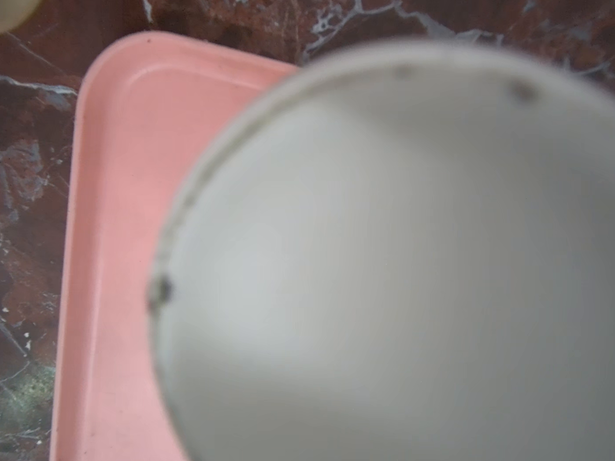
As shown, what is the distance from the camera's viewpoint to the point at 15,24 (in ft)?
0.296

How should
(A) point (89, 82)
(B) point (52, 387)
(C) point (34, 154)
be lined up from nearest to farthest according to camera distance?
(A) point (89, 82)
(C) point (34, 154)
(B) point (52, 387)

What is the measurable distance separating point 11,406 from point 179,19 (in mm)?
209

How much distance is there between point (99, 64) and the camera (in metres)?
0.111

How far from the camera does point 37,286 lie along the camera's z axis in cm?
14.8

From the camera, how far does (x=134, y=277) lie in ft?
0.467

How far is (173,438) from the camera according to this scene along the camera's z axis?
161 millimetres

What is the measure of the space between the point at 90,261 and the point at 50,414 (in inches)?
3.68

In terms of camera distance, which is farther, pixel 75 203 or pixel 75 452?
pixel 75 452

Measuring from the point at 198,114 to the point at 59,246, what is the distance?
0.093m

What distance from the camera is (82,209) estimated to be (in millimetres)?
127

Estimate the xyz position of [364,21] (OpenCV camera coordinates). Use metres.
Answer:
(0.023, -0.081, 0.121)

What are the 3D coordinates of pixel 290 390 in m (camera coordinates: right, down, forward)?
(-0.005, 0.044, 0.089)

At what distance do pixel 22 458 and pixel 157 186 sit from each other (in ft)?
0.570

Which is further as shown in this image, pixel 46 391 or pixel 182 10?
pixel 46 391

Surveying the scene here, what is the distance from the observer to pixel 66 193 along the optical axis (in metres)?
0.138

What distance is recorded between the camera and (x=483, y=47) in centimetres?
12.2
